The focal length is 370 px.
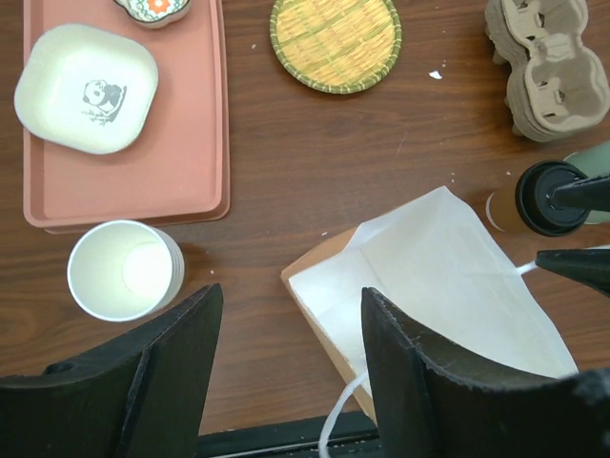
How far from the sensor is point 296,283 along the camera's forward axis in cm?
20.9

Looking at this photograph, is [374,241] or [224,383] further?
[224,383]

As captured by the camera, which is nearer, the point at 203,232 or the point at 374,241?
the point at 374,241

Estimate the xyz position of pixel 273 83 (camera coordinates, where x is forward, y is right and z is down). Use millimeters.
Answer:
(502, -52, -201)

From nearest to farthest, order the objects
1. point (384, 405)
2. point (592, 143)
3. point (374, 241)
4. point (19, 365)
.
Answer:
1. point (384, 405)
2. point (374, 241)
3. point (19, 365)
4. point (592, 143)

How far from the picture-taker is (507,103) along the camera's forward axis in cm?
52.8

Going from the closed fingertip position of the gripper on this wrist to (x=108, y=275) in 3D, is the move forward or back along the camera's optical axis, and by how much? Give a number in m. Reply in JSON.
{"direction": "forward", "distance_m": 0.218}

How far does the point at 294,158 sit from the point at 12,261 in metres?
0.367

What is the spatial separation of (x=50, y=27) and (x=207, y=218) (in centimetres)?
31.2

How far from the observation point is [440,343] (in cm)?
8.9

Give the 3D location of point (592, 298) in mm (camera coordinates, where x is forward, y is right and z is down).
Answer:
(514, 394, 92)

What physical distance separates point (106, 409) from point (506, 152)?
0.576m

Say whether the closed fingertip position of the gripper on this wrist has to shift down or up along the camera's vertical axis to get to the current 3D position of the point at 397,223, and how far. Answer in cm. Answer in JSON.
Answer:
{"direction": "up", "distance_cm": 2.9}

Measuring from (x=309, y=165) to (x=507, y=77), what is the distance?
1.058ft

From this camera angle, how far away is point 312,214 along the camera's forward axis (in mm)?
488

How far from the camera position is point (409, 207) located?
223 millimetres

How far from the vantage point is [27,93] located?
1.371 ft

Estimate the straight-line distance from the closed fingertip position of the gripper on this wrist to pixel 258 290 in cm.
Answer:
33.2

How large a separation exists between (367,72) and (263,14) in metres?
0.166

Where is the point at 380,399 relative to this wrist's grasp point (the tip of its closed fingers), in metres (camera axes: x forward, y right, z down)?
(-0.038, 0.029, 0.025)

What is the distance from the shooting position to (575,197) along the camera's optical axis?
0.205 meters

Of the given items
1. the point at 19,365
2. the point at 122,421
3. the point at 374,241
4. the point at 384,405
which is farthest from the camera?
the point at 19,365

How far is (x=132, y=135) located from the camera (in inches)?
16.94

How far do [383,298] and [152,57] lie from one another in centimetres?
43.2

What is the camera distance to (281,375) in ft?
1.518

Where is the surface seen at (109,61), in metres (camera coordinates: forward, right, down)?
(0.451, -0.248, -0.209)
